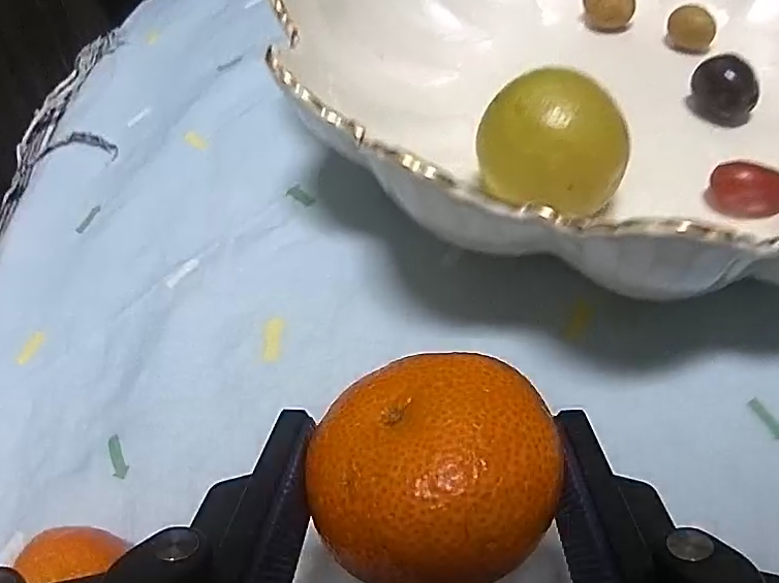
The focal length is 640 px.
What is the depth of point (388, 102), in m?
0.235
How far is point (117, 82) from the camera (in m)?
0.298
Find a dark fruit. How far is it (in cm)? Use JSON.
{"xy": [722, 86], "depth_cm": 22.0}
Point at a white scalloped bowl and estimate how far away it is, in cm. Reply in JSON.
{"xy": [424, 7], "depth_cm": 27.3}
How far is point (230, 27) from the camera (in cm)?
32.5
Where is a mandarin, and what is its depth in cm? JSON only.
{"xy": [435, 467], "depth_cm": 9.1}
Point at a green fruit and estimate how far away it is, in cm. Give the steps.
Pixel: (550, 137)
Opposite edges: (479, 123), (628, 155)
Span in pixels = √((628 − 479)² + (155 − 123)²) = 152 px
Actual span ≈ 4.6 cm
Distance from the camera = focal length × actual span / span in pixels = 640 × 4.6 / 152 = 19.4 cm
